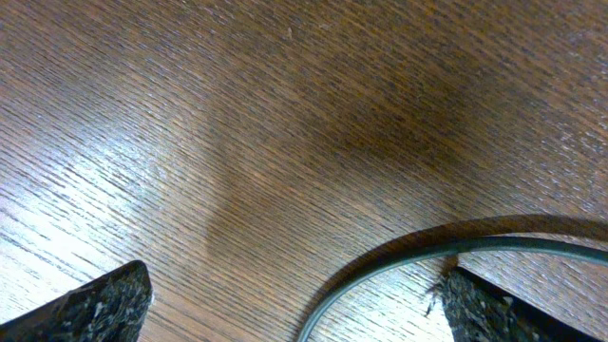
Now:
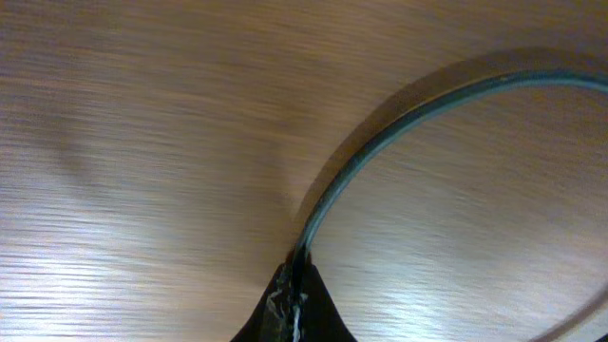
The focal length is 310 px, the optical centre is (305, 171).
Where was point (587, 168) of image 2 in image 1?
out of view
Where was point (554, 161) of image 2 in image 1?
out of view
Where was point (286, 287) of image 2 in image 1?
on the gripper
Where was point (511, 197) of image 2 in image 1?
out of view
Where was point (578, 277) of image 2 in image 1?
out of view
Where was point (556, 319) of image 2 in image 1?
out of view
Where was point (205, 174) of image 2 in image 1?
out of view
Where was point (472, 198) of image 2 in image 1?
out of view
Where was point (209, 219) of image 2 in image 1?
out of view
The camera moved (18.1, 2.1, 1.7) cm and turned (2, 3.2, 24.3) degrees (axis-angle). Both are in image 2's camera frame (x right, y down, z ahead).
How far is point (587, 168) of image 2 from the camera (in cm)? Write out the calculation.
In image 1: out of view, so can't triangulate
Depth ≈ 8.9 cm
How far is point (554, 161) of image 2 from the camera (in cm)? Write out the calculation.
In image 1: out of view, so can't triangulate
Depth ≈ 8.8 cm
